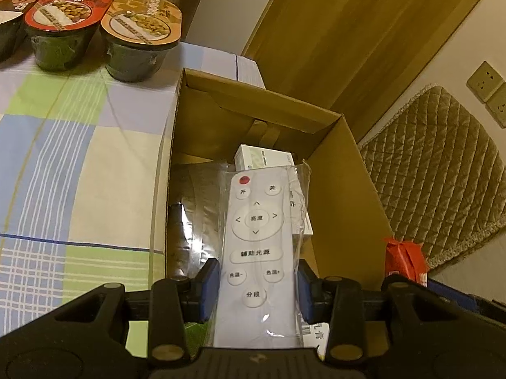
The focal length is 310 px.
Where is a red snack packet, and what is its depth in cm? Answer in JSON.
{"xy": [405, 258], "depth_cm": 17.9}
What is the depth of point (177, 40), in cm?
40.8
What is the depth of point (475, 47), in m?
0.585
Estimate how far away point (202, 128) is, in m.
0.366
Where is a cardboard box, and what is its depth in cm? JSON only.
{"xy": [221, 114], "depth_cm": 35.1}
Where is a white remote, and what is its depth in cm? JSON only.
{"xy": [255, 310], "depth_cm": 13.6}
